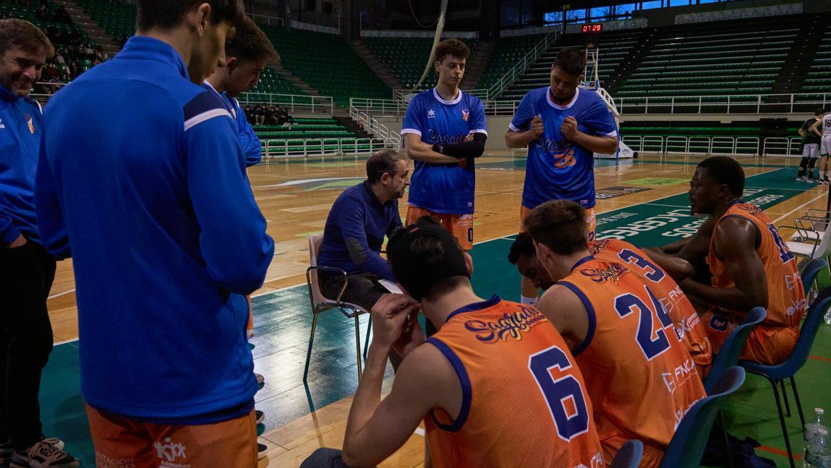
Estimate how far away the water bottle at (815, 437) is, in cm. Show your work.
Opposite edges: (816, 407), (816, 467)
True size ≈ 26.3 cm
Apparent size = 467 - 407 = 60 px
Focal length ≈ 620 px
Depth = focal length * true size / apparent size = 620 * 26.3 / 60 = 271.8 cm
